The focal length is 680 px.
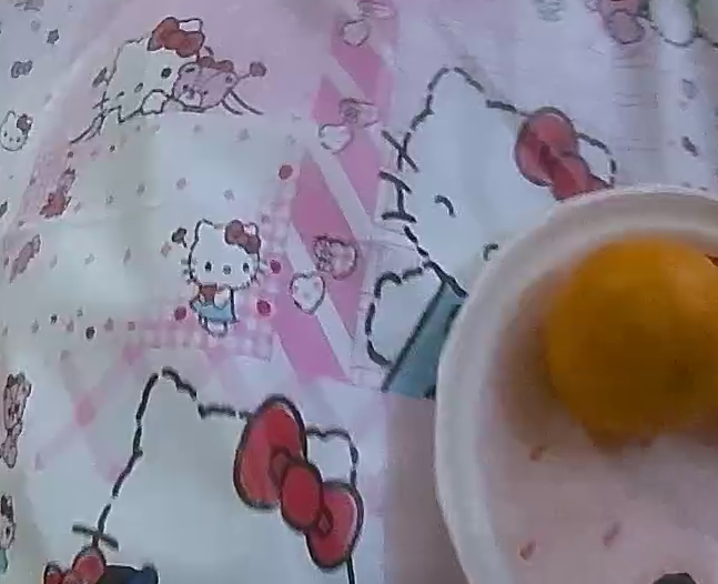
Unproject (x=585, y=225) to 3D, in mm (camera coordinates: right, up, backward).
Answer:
(76, 24, -223)

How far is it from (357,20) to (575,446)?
0.179 m

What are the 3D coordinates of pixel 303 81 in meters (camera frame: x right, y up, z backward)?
(-0.020, 0.077, -0.241)

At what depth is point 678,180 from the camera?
255 millimetres

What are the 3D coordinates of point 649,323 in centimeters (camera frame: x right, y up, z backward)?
(8.0, -0.7, -17.7)

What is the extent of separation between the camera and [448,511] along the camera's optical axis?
17.2cm

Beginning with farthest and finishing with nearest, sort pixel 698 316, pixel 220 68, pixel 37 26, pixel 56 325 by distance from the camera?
pixel 37 26 > pixel 220 68 > pixel 56 325 > pixel 698 316

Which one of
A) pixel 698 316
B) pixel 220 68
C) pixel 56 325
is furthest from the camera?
pixel 220 68

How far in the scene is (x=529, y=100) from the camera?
0.263 meters

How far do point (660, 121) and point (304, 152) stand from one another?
0.152m

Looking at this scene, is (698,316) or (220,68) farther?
(220,68)

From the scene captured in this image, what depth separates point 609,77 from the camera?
27.3cm

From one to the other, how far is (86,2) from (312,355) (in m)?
0.200

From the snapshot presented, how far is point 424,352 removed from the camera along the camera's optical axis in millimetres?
212

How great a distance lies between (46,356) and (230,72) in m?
0.118

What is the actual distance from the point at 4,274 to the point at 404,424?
5.96 inches

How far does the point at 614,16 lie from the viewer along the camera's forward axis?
289 millimetres

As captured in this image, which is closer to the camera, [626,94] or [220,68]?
[220,68]

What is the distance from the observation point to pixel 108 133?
0.771 feet

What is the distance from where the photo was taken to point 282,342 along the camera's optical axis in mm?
198

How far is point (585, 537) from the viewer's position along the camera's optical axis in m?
0.194

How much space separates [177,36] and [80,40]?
0.056 metres

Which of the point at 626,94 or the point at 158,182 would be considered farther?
the point at 626,94
